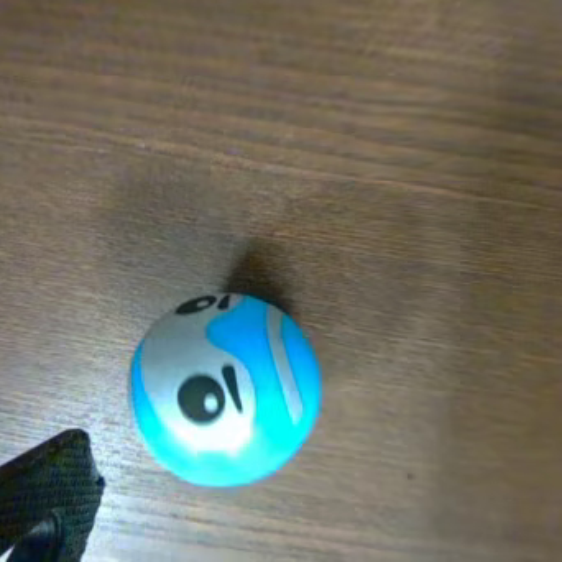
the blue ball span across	0.054 metres
